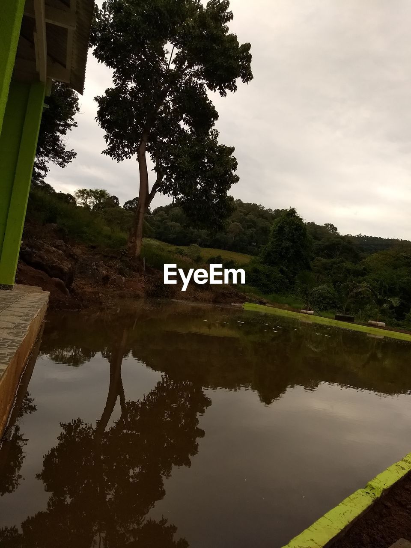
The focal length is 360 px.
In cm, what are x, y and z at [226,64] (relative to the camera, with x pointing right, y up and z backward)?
(90, 888, -1543)

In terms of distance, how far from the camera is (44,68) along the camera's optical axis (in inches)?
224

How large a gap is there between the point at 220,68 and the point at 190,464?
16.6m

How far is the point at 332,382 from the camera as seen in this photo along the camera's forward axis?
5480 mm

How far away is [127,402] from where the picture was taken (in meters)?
3.38

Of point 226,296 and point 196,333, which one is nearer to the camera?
point 196,333

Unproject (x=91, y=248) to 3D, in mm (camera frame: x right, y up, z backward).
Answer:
(-4788, 1051, -15273)

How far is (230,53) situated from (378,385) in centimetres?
1478

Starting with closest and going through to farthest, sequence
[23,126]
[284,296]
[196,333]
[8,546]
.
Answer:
[8,546] → [23,126] → [196,333] → [284,296]

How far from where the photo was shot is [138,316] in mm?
9031

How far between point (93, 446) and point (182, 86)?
16.8 m

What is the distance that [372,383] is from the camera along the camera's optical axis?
5840mm

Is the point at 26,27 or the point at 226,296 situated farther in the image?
the point at 226,296

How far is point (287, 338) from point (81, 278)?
276 inches

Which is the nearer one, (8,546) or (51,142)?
(8,546)

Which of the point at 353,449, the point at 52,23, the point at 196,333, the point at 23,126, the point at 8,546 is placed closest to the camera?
the point at 8,546

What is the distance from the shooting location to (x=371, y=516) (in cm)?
204

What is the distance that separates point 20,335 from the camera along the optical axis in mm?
2963

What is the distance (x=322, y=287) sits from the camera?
22.3 metres

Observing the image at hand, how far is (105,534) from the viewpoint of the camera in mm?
1697

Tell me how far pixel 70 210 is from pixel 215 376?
14.1 metres

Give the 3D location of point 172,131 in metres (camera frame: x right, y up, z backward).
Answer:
(-1.51, 6.58, -16.81)

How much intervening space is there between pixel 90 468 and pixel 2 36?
2.57 meters
